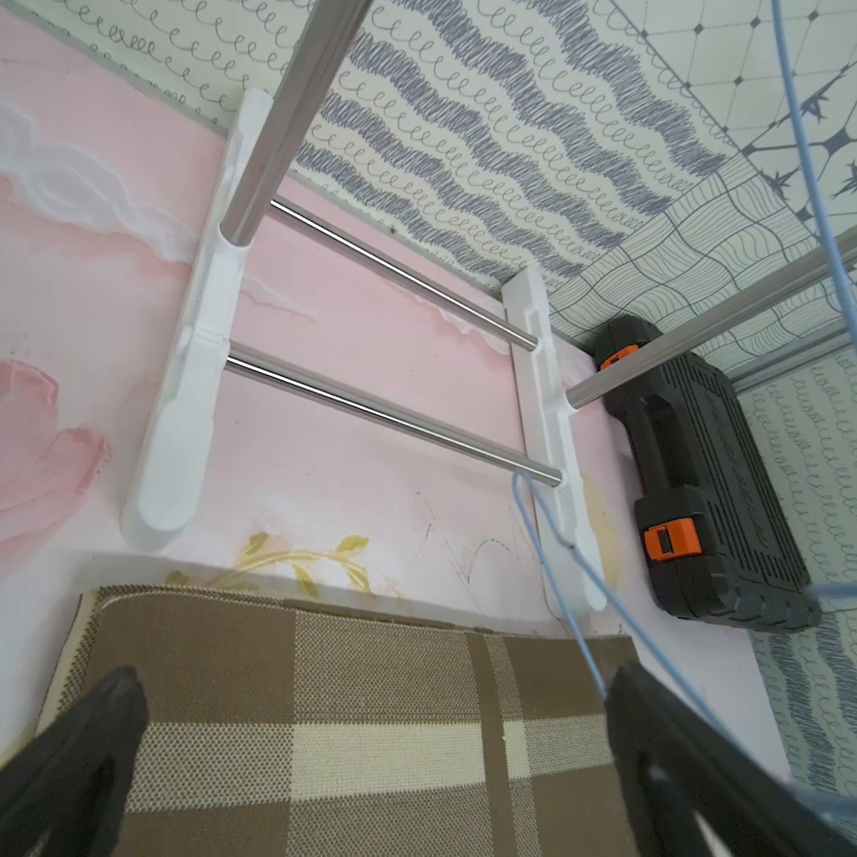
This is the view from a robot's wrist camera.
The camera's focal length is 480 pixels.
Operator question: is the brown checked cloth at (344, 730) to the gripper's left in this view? Yes.
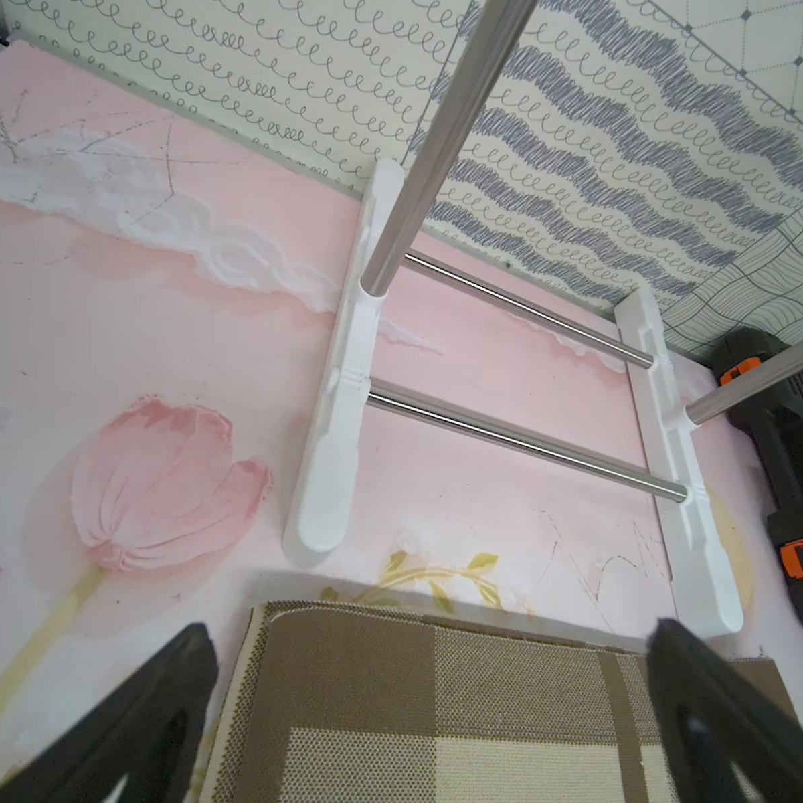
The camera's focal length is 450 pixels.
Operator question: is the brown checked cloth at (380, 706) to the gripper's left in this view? Yes.
